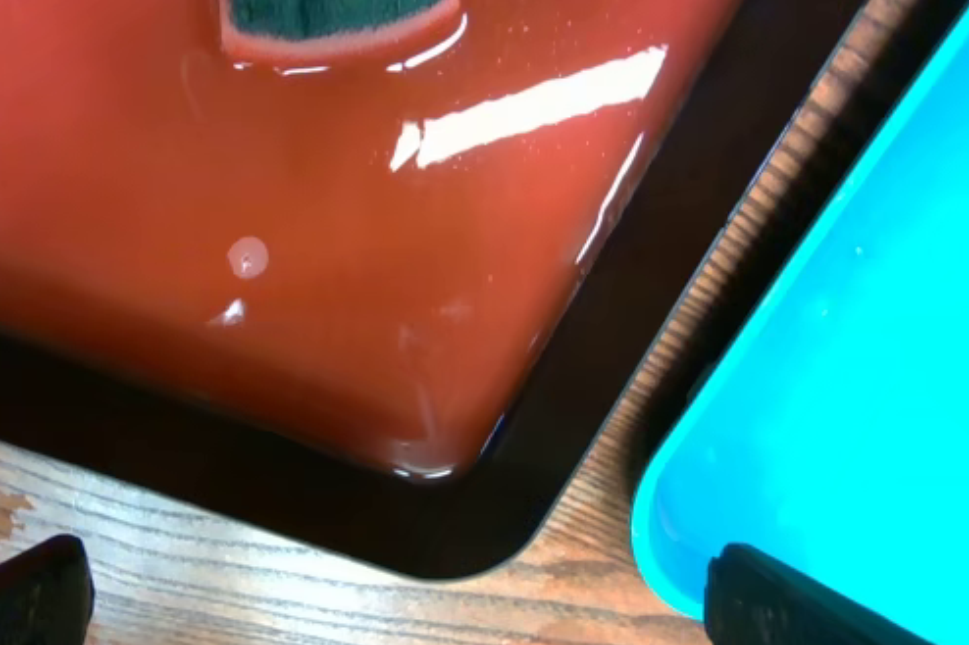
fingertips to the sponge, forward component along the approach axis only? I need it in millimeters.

75

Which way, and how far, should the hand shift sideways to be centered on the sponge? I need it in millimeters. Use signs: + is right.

-23

